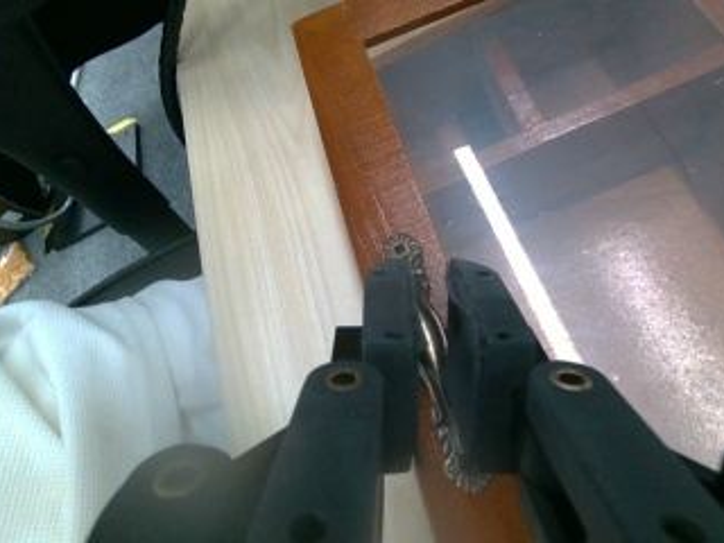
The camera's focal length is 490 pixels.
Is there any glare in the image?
Yes, a bright white streak of light reflects off the clear panel.
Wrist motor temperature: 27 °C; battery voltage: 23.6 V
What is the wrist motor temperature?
The wrist motor temperature is 27 °C.
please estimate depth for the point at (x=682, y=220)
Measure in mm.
179
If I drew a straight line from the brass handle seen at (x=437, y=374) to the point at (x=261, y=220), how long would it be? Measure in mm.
174
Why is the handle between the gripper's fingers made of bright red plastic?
It isn't red plastic; it is an ornate handle that looks like aged metal.
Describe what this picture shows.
A black two-fingered gripper is positioned around an ornate metal handle on a reddish-brown wooden frame with a clear panel, which rests on a pale wood-grain surface.
